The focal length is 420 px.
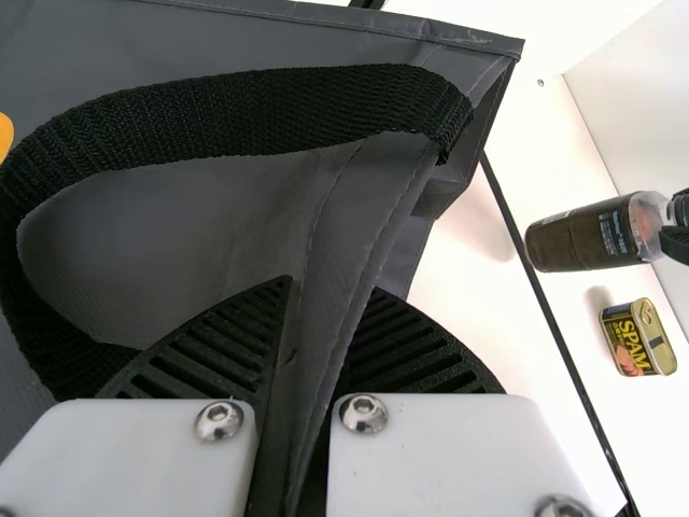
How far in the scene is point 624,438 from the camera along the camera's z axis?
20.60 inches

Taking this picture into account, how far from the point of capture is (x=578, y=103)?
728 millimetres

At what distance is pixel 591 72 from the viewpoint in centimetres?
70.0

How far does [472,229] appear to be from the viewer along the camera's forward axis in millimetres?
508

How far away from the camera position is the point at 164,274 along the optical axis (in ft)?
0.556

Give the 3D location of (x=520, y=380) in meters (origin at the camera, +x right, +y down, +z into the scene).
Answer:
(0.198, 0.145, 0.470)

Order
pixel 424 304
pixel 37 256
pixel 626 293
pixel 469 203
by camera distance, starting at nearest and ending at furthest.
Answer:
pixel 37 256 → pixel 424 304 → pixel 469 203 → pixel 626 293

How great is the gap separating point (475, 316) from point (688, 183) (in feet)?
1.416

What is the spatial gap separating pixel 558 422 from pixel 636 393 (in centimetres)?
17.3

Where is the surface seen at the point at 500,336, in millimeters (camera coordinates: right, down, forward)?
(177, 96, 476)

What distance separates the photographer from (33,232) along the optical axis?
0.166m

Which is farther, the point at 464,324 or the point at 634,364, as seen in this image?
the point at 634,364

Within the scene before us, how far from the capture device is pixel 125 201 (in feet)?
0.570

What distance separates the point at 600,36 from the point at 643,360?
49.2 centimetres

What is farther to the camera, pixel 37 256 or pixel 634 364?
pixel 634 364

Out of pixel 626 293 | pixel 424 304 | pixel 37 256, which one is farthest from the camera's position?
pixel 626 293

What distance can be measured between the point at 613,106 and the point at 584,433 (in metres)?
0.519

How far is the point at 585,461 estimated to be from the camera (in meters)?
0.478

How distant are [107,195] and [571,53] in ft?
2.451

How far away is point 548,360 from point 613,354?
0.135 m

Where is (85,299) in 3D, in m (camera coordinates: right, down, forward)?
(-0.103, 0.019, 0.165)

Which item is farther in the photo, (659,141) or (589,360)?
(659,141)

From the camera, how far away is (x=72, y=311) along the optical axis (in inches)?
6.40
